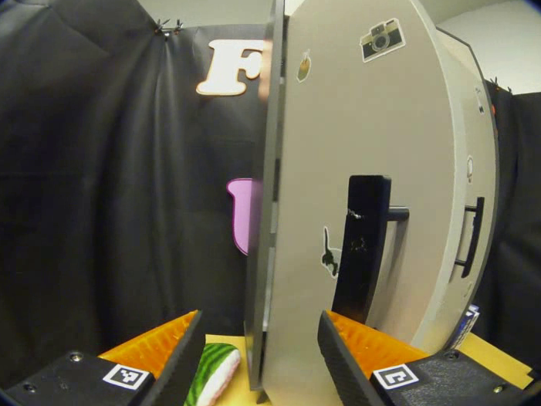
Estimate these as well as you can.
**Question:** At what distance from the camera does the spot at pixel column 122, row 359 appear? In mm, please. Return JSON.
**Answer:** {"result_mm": 69}

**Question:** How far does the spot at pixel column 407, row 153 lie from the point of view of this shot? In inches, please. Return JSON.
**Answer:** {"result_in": 4.8}

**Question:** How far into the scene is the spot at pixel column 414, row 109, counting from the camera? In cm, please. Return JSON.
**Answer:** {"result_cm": 11.3}

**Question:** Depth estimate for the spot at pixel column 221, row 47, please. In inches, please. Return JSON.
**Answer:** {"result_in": 25.7}

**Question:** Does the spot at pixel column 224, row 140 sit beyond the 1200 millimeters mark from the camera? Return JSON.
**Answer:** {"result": false}

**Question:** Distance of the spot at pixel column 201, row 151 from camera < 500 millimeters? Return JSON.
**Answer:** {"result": false}

